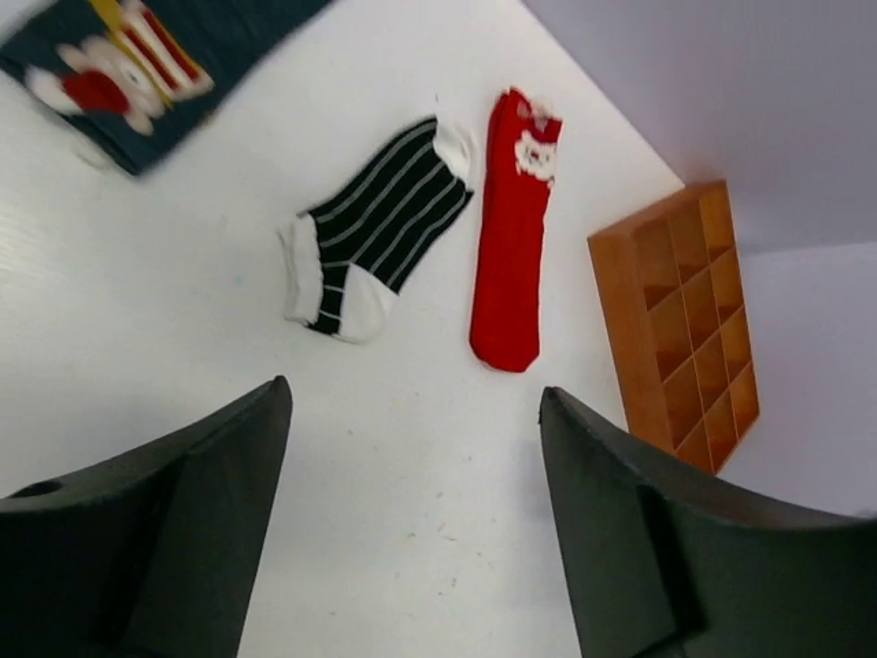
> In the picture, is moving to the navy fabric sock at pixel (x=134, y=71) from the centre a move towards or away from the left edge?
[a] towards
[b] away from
[a]
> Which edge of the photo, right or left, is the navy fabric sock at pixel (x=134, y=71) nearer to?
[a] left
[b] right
[a]
